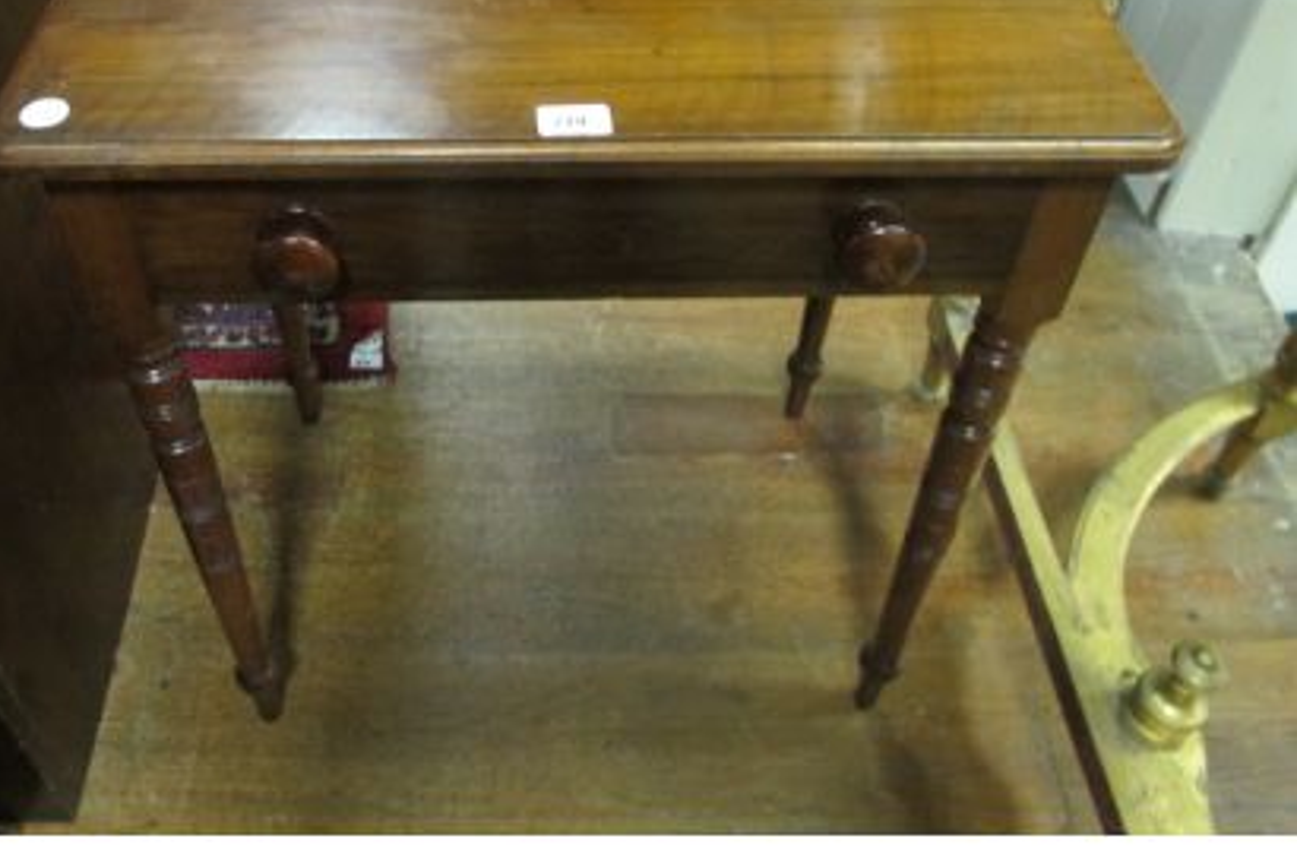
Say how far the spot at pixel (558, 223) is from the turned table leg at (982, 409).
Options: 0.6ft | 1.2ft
1.2ft
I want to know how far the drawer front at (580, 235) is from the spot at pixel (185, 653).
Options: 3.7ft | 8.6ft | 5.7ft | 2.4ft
2.4ft
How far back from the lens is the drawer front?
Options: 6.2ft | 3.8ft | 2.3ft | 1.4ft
3.8ft
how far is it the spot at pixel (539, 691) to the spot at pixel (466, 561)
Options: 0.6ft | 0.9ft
0.6ft
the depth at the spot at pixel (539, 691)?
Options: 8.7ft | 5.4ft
5.4ft
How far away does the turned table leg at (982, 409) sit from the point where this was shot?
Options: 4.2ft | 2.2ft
4.2ft
